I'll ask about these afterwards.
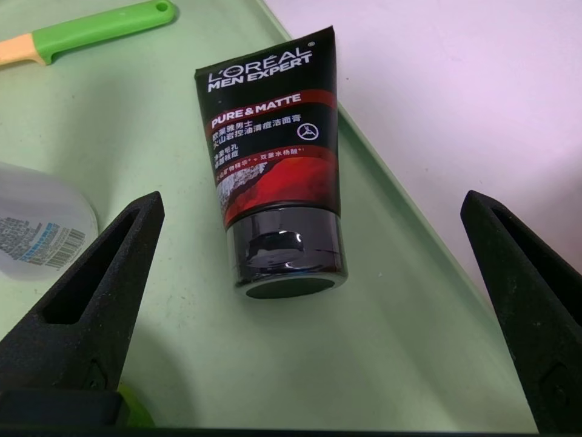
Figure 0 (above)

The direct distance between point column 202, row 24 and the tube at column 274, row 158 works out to 12 cm.
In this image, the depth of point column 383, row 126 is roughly 21 cm.
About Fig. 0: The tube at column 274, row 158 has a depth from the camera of 16 cm.
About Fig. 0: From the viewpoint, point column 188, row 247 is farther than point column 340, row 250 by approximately 4 cm.
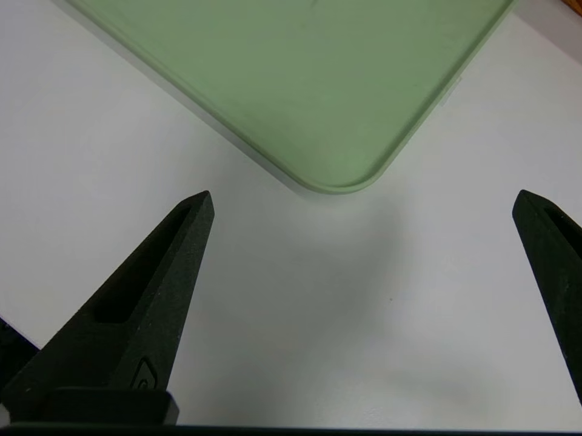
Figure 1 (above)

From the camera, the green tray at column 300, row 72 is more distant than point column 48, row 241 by 4 cm.
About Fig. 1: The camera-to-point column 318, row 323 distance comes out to 21 cm.
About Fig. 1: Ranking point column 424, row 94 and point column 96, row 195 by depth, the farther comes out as point column 424, row 94.
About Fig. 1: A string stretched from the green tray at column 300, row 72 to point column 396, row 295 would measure 15 cm.
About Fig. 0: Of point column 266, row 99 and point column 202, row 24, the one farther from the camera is point column 202, row 24.
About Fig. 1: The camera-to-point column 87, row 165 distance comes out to 22 cm.
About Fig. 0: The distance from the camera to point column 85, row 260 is 8 cm.
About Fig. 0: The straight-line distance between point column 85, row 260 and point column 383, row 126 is 17 cm.
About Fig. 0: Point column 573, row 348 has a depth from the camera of 7 cm.
